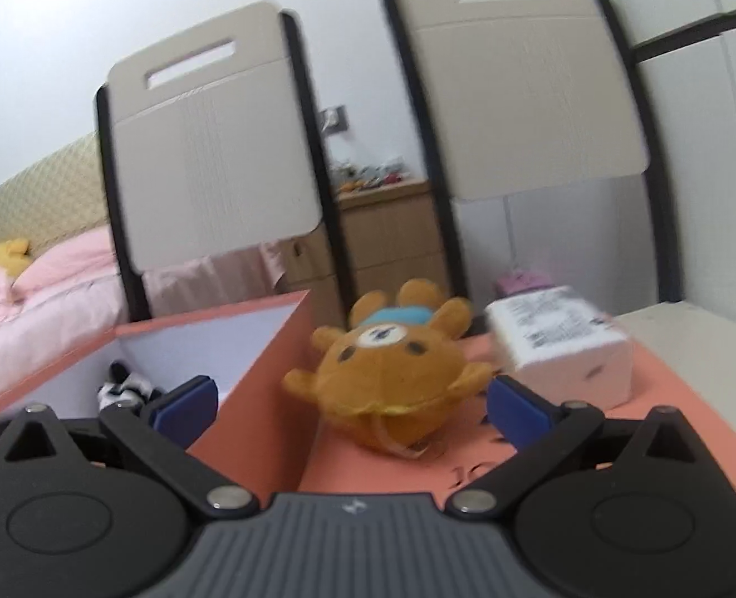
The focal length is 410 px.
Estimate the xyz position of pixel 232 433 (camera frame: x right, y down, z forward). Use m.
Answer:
(-0.079, 0.080, 0.228)

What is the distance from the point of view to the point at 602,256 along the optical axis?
2.562 ft

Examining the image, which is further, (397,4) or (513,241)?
(513,241)

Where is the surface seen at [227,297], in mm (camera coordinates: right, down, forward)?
(-316, -2, 905)

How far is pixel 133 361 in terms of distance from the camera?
525 millimetres

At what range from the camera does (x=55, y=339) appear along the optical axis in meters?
0.420

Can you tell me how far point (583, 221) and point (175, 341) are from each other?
844mm

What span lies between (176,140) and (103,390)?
1.137ft

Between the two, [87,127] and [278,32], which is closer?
[278,32]

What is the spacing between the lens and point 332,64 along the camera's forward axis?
4.043 ft

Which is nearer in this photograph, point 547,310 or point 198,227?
point 547,310

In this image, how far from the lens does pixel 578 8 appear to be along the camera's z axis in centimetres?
42.2

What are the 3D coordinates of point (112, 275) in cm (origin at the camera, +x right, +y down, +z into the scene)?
(-44.6, -3.7, 63.0)

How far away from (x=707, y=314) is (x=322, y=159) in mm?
542

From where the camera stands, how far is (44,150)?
4.196 feet

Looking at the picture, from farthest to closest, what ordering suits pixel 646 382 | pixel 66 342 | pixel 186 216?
pixel 186 216 > pixel 66 342 > pixel 646 382

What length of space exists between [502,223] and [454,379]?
123.3 centimetres

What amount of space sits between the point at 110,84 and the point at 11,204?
1370mm

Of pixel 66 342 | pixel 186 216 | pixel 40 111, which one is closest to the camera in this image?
pixel 66 342

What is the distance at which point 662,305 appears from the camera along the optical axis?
0.479 m

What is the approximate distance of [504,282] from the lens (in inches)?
47.87

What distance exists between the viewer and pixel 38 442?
65mm

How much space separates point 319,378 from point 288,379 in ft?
0.076
